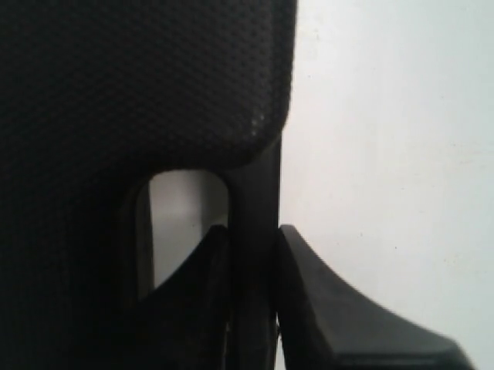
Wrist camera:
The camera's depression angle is 69°.
